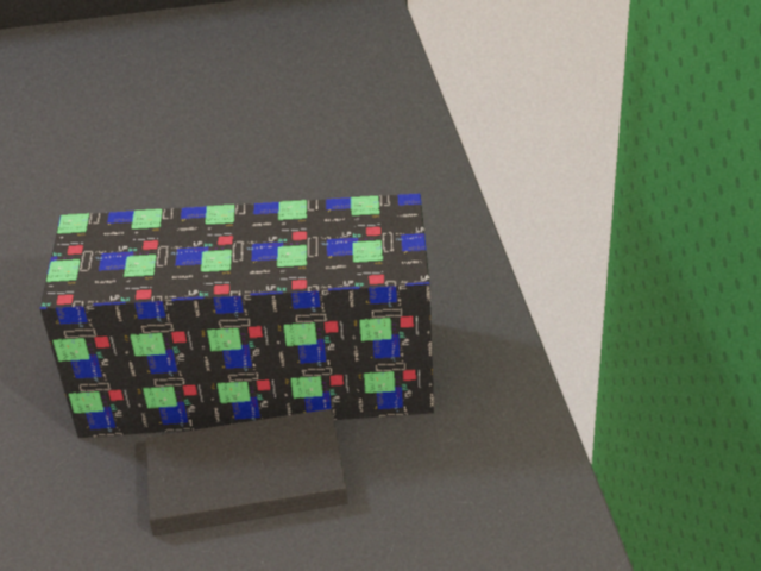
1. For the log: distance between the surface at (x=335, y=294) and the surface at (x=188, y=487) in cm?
16.3
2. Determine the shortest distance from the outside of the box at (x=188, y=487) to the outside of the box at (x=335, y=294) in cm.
0.4
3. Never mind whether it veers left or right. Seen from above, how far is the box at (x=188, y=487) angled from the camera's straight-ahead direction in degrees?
83
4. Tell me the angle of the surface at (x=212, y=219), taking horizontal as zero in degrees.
0
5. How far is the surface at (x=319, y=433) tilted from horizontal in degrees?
0
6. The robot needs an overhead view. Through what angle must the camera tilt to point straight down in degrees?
49
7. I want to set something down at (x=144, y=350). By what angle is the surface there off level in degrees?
90
